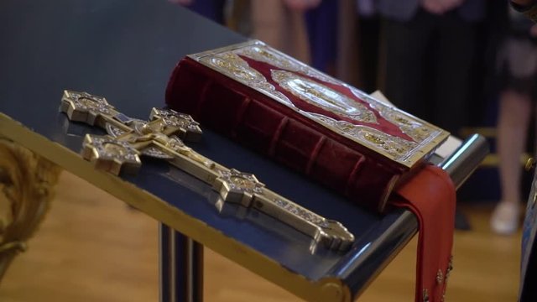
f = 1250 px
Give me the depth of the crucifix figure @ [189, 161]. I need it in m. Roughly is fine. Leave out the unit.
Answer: 1.27
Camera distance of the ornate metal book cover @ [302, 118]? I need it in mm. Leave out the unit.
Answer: 1328
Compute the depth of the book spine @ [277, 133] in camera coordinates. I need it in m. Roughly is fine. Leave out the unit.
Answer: 1.33
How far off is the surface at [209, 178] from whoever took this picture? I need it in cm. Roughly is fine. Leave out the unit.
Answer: 126
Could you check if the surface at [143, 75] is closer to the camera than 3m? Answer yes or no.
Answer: yes
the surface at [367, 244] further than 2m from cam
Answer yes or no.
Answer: no
